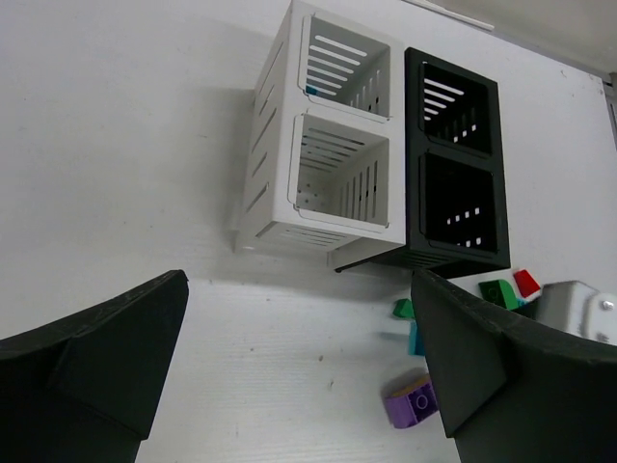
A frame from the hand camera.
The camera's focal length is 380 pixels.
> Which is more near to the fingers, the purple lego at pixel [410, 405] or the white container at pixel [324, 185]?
white container
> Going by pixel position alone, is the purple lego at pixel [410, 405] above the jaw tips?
No.
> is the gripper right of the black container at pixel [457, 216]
No.
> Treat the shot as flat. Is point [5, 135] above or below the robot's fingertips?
Above.
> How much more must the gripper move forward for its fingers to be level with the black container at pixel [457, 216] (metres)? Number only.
0.170
